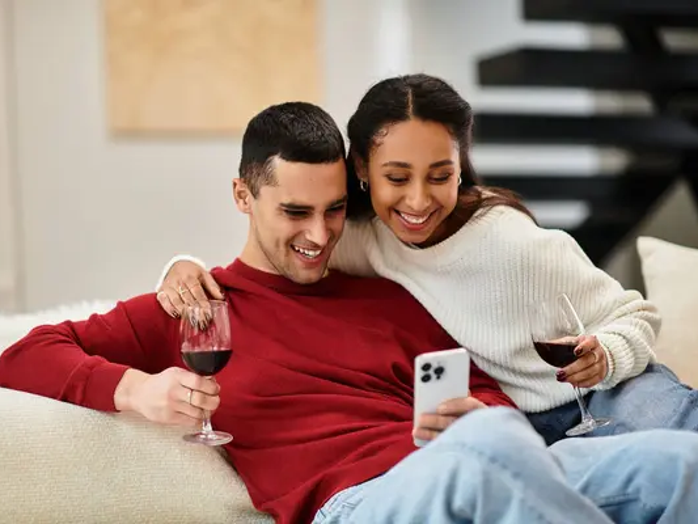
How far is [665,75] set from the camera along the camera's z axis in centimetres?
401

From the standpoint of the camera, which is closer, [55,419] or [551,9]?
[55,419]

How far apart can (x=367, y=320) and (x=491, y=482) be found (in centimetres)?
67

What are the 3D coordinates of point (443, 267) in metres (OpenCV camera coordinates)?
(0.18, 0.01, 2.04)

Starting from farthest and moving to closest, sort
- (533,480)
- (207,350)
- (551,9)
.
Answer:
(551,9)
(207,350)
(533,480)

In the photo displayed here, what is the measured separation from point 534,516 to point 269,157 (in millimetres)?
884

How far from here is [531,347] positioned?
6.57 feet

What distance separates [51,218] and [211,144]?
77cm

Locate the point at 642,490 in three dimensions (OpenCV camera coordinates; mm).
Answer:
(424, 330, 1504)

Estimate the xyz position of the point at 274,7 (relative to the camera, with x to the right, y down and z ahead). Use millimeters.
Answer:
(-335, -1141, 4663)

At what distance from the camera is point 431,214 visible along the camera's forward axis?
1989 mm

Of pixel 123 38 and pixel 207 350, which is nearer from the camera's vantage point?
pixel 207 350

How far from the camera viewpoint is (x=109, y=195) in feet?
14.9

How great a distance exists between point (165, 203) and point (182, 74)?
58cm

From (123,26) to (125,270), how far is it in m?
1.05

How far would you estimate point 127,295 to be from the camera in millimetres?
4596

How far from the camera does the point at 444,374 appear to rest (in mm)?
1582

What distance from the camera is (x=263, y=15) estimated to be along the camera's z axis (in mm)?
4656

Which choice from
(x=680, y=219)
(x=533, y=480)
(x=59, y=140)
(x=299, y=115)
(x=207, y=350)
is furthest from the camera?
(x=680, y=219)

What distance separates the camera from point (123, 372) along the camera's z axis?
1.80 m

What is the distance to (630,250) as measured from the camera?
5343mm

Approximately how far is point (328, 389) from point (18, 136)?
298 cm
